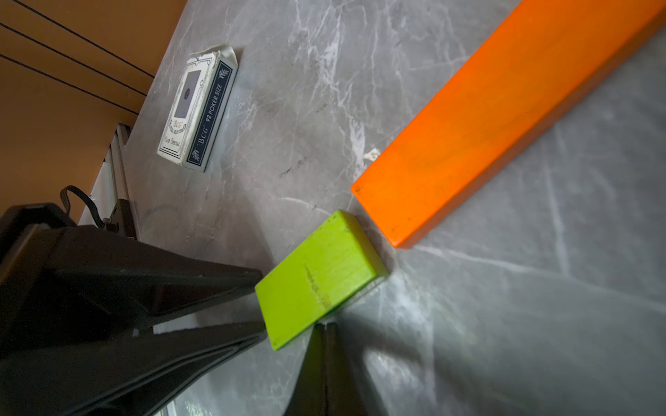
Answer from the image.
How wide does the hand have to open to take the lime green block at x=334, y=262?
Best guess: 28 mm.

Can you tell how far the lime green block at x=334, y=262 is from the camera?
Approximately 90 mm.

